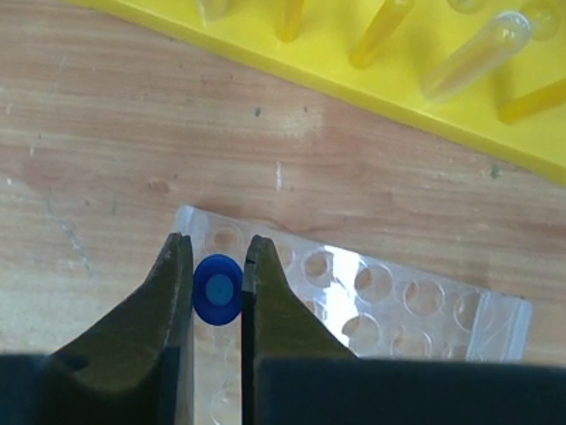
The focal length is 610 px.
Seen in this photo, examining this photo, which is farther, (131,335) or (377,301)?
(377,301)

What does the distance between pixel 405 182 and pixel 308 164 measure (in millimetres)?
42

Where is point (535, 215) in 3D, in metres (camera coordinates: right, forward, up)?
(0.106, 0.262, -0.001)

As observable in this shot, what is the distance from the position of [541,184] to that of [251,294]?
19.6cm

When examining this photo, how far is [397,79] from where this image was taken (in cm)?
24.7

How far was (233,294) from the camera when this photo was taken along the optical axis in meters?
0.12

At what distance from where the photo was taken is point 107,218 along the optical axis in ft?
0.83

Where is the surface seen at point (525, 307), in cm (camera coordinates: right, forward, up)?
(10.0, 25.9, -3.9)

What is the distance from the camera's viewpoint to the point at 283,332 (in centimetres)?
8.9

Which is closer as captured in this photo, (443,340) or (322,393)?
(322,393)

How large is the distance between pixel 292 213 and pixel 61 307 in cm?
10.4

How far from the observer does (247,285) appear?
11.1 cm

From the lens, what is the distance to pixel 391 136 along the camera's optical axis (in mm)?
260

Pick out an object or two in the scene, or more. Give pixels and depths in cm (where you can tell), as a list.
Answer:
- yellow holed rack [322,72]: 24.5 cm
- clear vial tray [371,305]

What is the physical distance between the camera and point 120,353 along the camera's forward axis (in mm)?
79

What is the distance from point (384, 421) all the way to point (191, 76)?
238 millimetres

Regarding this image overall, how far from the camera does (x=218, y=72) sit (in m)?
0.26

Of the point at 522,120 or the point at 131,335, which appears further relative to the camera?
the point at 522,120
